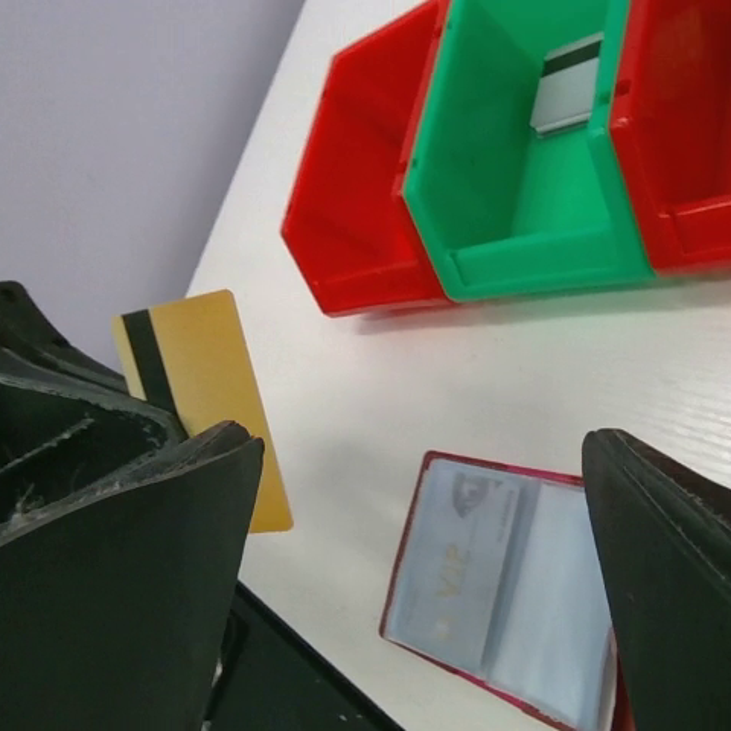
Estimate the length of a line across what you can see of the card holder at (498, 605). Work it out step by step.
Real size ~ 10.1 cm
Opposite edges: (493, 692), (532, 471)
Size in the image = sqrt((532 - 493)**2 + (692 - 471)**2) = 224 px
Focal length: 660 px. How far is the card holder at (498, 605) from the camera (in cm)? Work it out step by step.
Depth = focal length * real size / size in the image = 660 * 10.1 / 224 = 29.8 cm
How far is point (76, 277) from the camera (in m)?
0.691
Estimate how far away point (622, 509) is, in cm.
12.0
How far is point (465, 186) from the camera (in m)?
0.360
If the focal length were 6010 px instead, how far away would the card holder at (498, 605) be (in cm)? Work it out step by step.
Depth = focal length * real size / size in the image = 6010 * 10.1 / 224 = 271.0 cm
